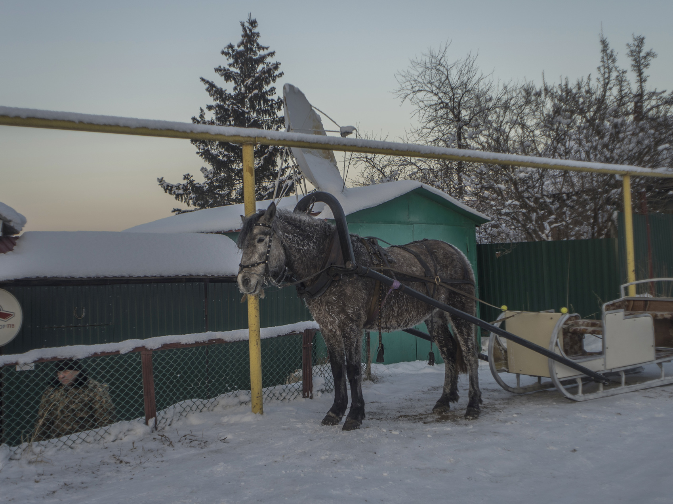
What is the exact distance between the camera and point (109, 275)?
580 cm

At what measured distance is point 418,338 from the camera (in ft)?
31.8

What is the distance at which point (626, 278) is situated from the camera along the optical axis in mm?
8212

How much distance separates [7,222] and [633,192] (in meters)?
12.1

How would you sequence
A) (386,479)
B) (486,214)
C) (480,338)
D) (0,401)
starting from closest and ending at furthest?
(386,479) → (0,401) → (480,338) → (486,214)

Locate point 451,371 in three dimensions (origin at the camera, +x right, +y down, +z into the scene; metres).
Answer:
(1.24, 1.29, 5.39)

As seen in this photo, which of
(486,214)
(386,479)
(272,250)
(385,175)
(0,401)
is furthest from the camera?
(385,175)

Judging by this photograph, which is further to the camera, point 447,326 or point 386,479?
point 447,326

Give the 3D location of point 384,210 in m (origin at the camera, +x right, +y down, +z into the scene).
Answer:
(0.87, -0.76, 9.08)

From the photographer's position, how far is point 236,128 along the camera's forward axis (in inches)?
195

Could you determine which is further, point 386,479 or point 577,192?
point 577,192

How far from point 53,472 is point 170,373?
8.23ft

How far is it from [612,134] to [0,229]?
11924 millimetres

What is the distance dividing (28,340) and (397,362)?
19.3 ft

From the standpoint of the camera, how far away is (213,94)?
2620 centimetres

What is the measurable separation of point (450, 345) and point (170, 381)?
3422 mm

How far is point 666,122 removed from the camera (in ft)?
38.3

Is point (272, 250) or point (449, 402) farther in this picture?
point (449, 402)

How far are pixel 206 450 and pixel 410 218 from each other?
641 cm

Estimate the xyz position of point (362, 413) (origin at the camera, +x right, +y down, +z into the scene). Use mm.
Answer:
(235, 1459, 4517)

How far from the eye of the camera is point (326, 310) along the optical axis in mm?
4436

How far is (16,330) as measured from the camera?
5011mm

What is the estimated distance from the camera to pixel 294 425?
459 centimetres
